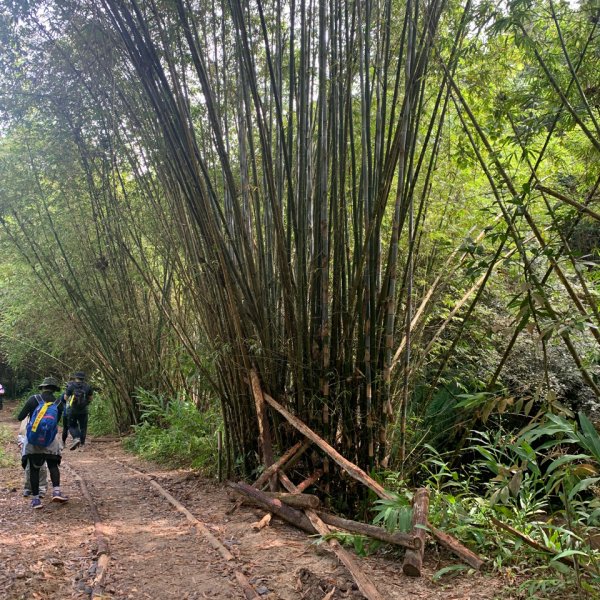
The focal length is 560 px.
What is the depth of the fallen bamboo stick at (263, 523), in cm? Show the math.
Endpoints: (252, 530), (271, 514)
Real size ~ 15.6 cm
Apparent size = sqrt((271 - 252)**2 + (530 - 514)**2) = 25 px
Distance from the camera = focal length * real size / apparent size = 560 * 15.6 / 25 = 349.4 cm
